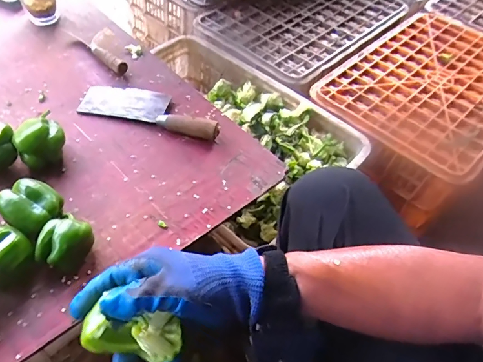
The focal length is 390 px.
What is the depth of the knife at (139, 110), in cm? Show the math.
Edges: (83, 97), (219, 127)
Actual size parallel to the image plane ≈ 23.6 cm
Apparent size = √((219 − 83)² + (127 − 97)²) = 139 px
Distance = focal length × actual size ÷ apparent size = 390 × 23.6 ÷ 139 = 66.2 cm
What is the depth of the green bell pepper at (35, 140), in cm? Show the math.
Edges: (28, 118), (53, 165)
Actual size parallel to the image plane ≈ 8.0 cm
Apparent size = √((53 − 28)² + (165 − 118)²) = 53 px
Distance = focal length × actual size ÷ apparent size = 390 × 8.0 ÷ 53 = 58.9 cm
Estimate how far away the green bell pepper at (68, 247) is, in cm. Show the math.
Edges: (73, 217), (50, 267)
Actual size parallel to the image plane ≈ 7.0 cm
Apparent size = √((73 − 50)² + (267 − 217)²) = 55 px
Distance = focal length × actual size ÷ apparent size = 390 × 7.0 ÷ 55 = 49.6 cm
